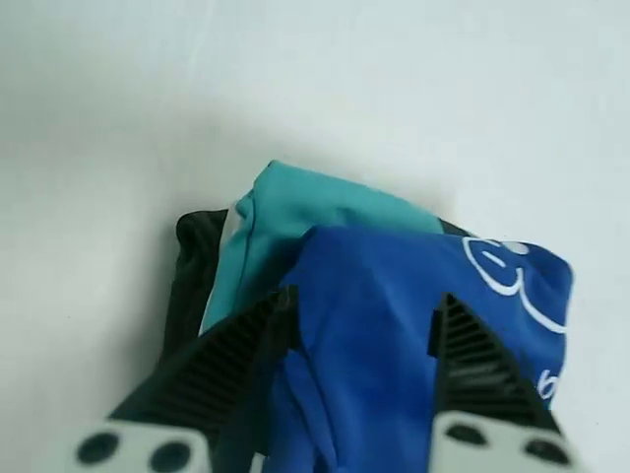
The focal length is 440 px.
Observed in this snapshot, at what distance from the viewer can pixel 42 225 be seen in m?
0.191

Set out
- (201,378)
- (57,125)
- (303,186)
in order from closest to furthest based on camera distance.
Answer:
(201,378) < (303,186) < (57,125)

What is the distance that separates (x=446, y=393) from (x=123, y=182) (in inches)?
6.63

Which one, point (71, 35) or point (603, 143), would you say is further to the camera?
point (603, 143)

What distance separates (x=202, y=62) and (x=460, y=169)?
5.70 inches

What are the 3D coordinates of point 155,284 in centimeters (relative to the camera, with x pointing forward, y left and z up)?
(20.4, 7.7, -2.2)

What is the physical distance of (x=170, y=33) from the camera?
0.667 ft

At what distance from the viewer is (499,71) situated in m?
0.252

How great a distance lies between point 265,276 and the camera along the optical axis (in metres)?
0.154

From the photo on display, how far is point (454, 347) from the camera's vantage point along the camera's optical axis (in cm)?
10.2

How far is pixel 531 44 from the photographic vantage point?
10.13 inches

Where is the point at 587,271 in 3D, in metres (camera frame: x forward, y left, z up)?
(0.271, -0.160, -0.021)

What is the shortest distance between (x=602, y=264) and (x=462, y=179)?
11.1 cm

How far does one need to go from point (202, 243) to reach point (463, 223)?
14.4 cm

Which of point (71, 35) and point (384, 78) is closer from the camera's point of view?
point (71, 35)

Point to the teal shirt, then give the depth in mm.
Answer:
(295, 213), 157 mm

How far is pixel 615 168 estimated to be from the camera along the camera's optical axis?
0.276 metres

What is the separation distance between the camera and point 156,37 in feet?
0.662

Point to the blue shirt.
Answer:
[395, 344]
